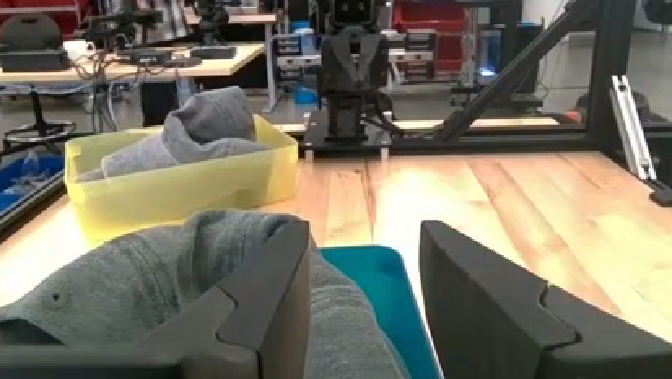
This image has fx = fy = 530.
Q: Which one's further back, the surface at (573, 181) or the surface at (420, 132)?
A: surface at (420, 132)
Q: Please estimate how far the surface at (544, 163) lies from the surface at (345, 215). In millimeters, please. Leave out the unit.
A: 341
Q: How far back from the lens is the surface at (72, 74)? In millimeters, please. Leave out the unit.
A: 2282
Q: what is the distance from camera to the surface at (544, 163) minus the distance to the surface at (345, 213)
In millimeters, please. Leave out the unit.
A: 154
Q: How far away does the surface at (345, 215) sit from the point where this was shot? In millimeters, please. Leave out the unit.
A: 618
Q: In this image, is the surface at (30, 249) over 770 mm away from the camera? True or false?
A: false
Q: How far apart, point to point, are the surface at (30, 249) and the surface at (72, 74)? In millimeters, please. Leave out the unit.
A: 2014
